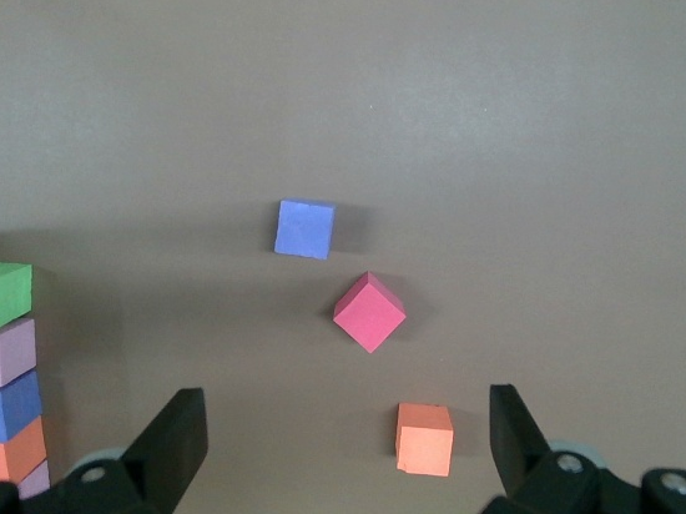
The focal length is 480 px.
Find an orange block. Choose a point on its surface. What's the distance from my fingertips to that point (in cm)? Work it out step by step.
Where the fingertips would meet: at (349, 392), depth ≈ 16.4 cm
Orange block: at (423, 442), depth ≈ 56.7 cm
Ahead = object depth - fingertip depth = 56.7 - 16.4 = 40.3 cm
Right of the fingertips ≈ 6.1 cm
Down from the fingertips ≈ 20.6 cm
Distance = √(ahead² + right² + down²) = √(40.3² + 6.1² + 20.6²) = 45.7 cm
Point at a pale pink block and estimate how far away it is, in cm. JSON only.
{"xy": [35, 483], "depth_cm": 59.8}
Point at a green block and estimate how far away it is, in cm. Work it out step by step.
Location: (5, 282)
Opposite edges: (5, 263), (5, 323)
Apparent size = 323 - 263 = 60 px
Physical size ≈ 7.0 cm
Depth = focal length · physical size / apparent size = 480 · 7.0 / 60 = 56.0 cm
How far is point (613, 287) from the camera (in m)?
0.607
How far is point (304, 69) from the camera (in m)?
0.566
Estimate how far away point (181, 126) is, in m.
0.571
